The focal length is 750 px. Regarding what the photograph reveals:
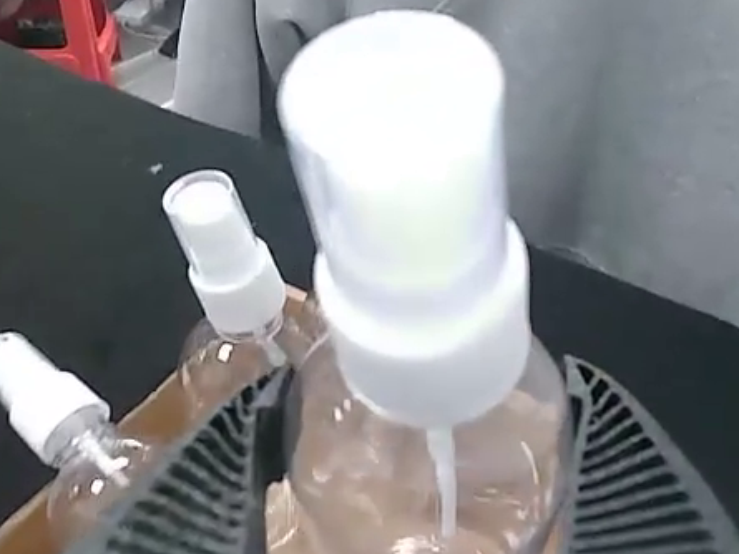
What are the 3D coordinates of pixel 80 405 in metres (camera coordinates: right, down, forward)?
(-0.086, 0.038, 0.233)

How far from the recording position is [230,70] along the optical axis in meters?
0.643

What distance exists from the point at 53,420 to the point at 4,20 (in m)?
1.622

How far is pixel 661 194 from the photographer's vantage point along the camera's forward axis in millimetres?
620

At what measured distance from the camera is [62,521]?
23.0cm

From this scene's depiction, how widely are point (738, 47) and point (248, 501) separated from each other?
1.860 feet

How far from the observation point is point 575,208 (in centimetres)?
66.9

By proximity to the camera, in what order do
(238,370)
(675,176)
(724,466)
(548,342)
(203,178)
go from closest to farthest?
(203,178), (238,370), (724,466), (548,342), (675,176)

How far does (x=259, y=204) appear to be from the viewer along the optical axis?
0.419 m

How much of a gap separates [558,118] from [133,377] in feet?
1.391

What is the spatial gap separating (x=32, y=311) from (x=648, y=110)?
0.468 m

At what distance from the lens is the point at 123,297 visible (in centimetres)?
36.1

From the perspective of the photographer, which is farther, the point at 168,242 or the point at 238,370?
the point at 168,242

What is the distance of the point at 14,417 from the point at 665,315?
28.9 centimetres

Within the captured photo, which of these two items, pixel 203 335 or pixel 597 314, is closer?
pixel 203 335

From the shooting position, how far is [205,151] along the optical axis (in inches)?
17.82

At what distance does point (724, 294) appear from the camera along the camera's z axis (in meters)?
0.655

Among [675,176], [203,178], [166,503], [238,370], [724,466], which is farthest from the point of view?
[675,176]

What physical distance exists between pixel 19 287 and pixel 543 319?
24.8 cm

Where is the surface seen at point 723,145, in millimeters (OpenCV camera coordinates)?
(282, -105, 584)

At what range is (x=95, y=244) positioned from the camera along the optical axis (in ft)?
1.272

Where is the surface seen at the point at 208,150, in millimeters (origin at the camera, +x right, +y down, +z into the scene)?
(-95, -76, 454)

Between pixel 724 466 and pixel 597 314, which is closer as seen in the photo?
pixel 724 466
